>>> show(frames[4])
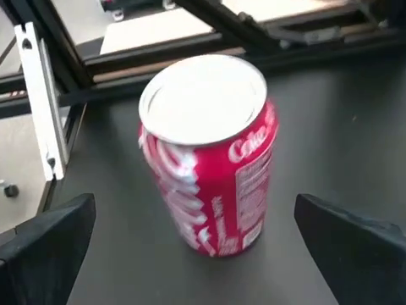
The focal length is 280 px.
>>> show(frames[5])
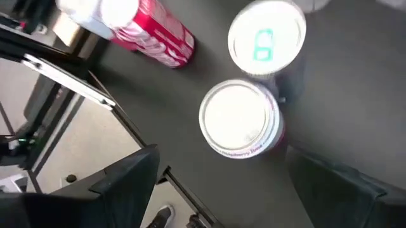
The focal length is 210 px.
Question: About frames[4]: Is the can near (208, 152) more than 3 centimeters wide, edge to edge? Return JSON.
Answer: {"value": true}

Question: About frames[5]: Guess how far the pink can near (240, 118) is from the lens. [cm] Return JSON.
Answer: {"value_cm": 16.1}

